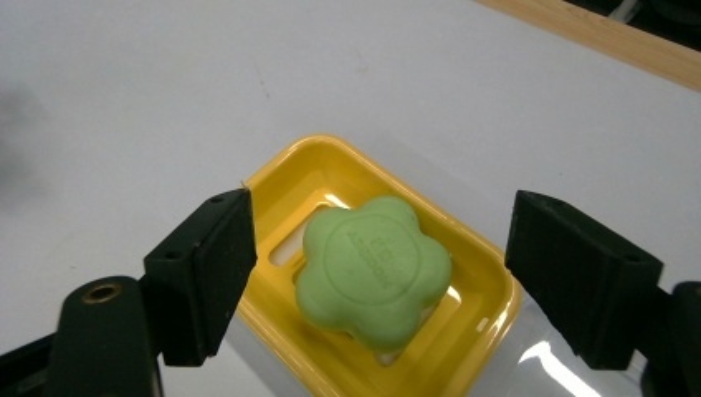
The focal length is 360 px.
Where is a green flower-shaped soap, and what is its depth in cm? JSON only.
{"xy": [376, 270], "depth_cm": 13.9}
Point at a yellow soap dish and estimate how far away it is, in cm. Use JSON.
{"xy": [331, 171], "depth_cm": 19.4}
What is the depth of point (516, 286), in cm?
14.4
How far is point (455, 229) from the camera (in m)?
0.158
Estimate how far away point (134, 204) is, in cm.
21.0
